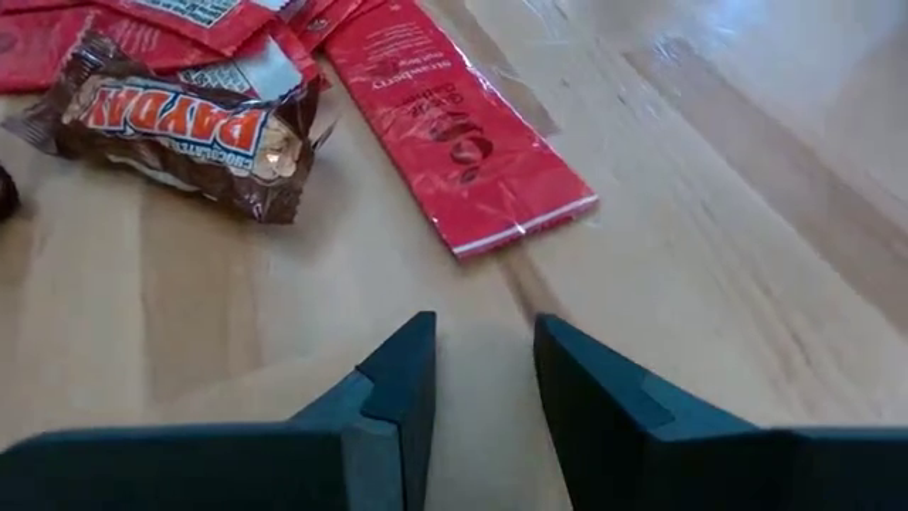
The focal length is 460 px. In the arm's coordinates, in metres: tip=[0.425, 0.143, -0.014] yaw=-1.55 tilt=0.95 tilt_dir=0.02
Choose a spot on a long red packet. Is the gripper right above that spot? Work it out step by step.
Long red packet: pixel (454, 142)
Where the gripper would land: (494, 340)
Error right in the picture ≈ -0.010 m
Error up in the picture ≈ 0.066 m
Picture right, in the arm's axes = (cos(yaw), sin(yaw)) = (cos(-1.55), sin(-1.55)) = (0.021, -1.000)
Picture up, in the arm's axes = (-sin(yaw), cos(yaw)) = (1.000, 0.021)
Move = error right * picture right + error up * picture up = -0.010 * (0.021, -1.000) + 0.066 * (1.000, 0.021) = (0.066, 0.011) m
Target = tip + move = (0.425, 0.143) + (0.066, 0.011) = (0.491, 0.154) m
Distance to move = sqrt(0.066^2 + 0.011^2) = 0.067 m
Lined up (within 0.02 m)? 0.067 >= 0.02, so no
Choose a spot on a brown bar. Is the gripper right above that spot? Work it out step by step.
Brown bar: pixel (186, 128)
Where the gripper would land: (494, 340)
Error right in the picture ≈ -0.080 m
Error up in the picture ≈ 0.049 m
Picture right, in the arm's axes = (cos(yaw), sin(yaw)) = (cos(-1.55), sin(-1.55)) = (0.021, -1.000)
Picture up, in the arm's axes = (-sin(yaw), cos(yaw)) = (1.000, 0.021)
Move = error right * picture right + error up * picture up = -0.080 * (0.021, -1.000) + 0.049 * (1.000, 0.021) = (0.047, 0.081) m
Target = tip + move = (0.425, 0.143) + (0.047, 0.081) = (0.472, 0.224) m
Distance to move = sqrt(0.047^2 + 0.081^2) = 0.094 m
Lined up (within 0.02 m)? 0.094 >= 0.02, so no
